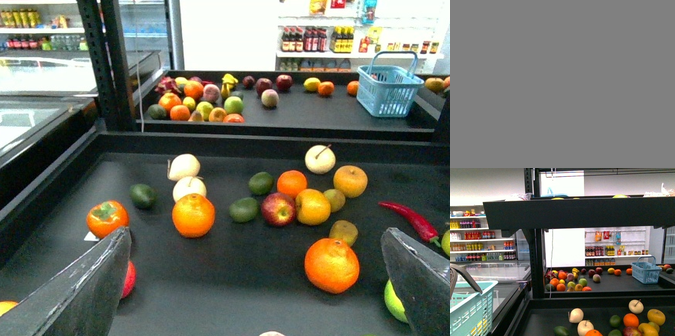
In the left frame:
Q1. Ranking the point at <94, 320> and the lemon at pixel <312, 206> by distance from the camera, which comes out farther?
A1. The lemon at pixel <312, 206>

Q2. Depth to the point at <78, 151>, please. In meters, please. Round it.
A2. ~0.94m

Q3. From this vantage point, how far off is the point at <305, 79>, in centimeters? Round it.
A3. ~172cm

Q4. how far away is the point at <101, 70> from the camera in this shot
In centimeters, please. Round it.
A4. ~94cm

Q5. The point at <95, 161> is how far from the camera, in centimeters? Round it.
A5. ~100cm

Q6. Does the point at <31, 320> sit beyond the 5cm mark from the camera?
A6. Yep

